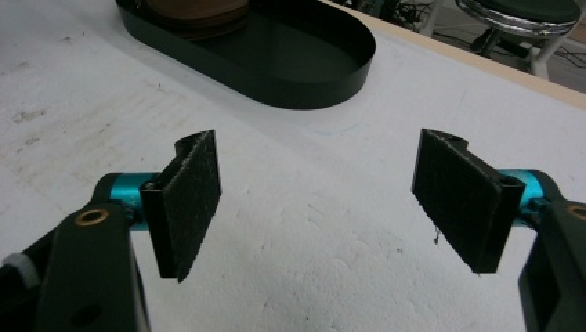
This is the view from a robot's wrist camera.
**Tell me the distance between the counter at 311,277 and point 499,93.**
27.9 centimetres.

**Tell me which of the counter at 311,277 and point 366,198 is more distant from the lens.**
Point 366,198.

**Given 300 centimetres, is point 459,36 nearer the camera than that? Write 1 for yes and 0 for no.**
1

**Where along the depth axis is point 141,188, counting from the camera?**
7.3 centimetres.

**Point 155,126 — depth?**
23.9 centimetres.

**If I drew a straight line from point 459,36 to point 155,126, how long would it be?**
198.2 centimetres.

